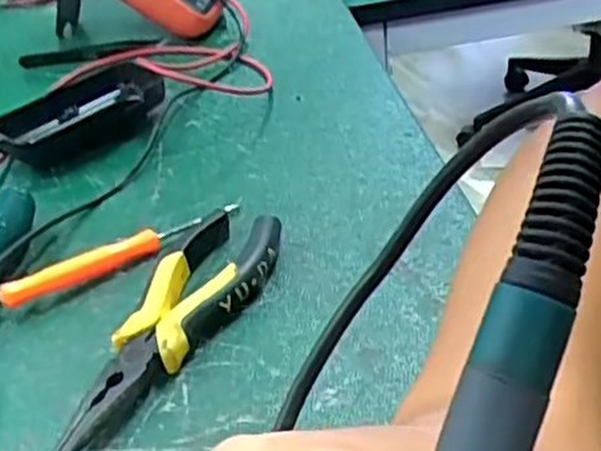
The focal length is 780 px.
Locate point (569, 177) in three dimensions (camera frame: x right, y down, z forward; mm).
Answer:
(43, -8, 124)

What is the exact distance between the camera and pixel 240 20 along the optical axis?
2.002 ft

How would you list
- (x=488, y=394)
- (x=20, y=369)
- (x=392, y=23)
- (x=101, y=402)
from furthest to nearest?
(x=392, y=23)
(x=20, y=369)
(x=101, y=402)
(x=488, y=394)

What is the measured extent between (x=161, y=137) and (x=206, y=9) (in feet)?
0.570

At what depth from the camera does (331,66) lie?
1.819 ft

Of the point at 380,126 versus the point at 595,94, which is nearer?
the point at 595,94

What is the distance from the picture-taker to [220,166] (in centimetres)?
46.3

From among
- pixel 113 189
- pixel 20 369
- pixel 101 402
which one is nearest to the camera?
pixel 101 402

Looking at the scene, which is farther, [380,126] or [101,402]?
[380,126]

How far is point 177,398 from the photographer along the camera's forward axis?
0.317 m

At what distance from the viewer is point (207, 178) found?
1.479 feet

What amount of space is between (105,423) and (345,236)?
0.491ft

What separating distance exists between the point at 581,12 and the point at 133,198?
0.509 m

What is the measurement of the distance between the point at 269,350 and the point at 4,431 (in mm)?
109

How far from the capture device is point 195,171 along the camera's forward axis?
457 mm

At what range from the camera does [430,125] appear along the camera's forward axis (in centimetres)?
186.7

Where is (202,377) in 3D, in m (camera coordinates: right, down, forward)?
(-0.041, 0.063, 0.324)

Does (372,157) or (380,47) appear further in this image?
(380,47)

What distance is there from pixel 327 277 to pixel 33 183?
202mm

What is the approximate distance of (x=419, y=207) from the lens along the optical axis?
200mm

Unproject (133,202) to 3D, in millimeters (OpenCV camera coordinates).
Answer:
(-91, -13, 430)

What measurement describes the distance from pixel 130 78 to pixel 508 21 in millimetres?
379

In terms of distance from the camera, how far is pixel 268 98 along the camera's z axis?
1.692ft
